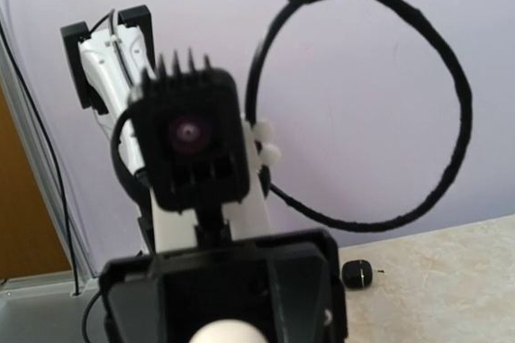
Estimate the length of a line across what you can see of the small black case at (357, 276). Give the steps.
Physical size ≈ 4.5 cm
Edges: (357, 259), (357, 289)
Size in the image = 289 - 259 = 30 px
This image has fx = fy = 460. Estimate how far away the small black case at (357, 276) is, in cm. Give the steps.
Distance = focal length × physical size / size in the image = 460 × 4.5 / 30 = 69.0 cm
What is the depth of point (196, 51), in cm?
69.1
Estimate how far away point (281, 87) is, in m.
0.706
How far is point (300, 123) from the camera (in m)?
0.727
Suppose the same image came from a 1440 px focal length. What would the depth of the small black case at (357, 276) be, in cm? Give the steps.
Distance = focal length × physical size / size in the image = 1440 × 4.5 / 30 = 216.0 cm
